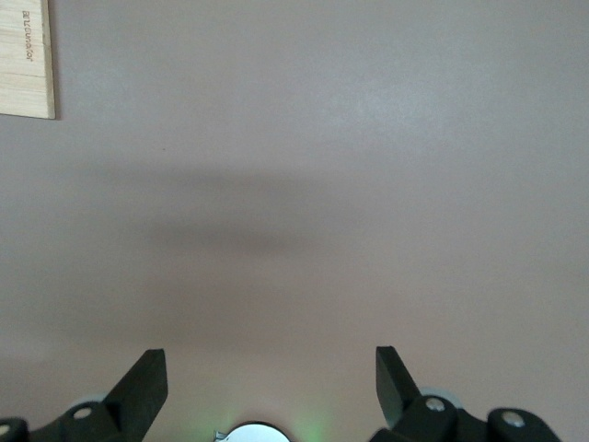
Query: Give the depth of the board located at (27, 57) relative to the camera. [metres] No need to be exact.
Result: Approximately 0.55 metres.
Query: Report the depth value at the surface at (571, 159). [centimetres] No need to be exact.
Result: Approximately 55 centimetres.
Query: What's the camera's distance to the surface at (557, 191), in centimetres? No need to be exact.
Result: Approximately 56 centimetres.
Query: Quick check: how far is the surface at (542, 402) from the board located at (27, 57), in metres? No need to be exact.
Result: Approximately 1.06 metres.
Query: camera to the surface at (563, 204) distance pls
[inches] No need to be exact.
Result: Approximately 22 inches.
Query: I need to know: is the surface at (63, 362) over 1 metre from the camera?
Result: No.
